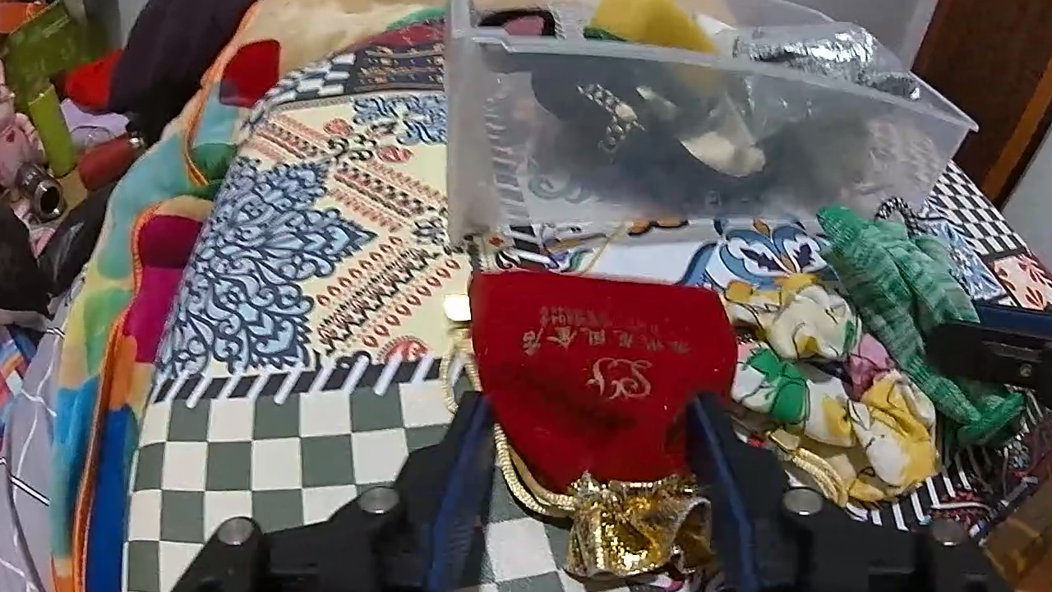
I'm about to grab the red pouch at pixel 590,371. How wide is it?
Answer: 63 millimetres.
the depth at the red pouch at pixel 590,371?
Answer: 117 millimetres.
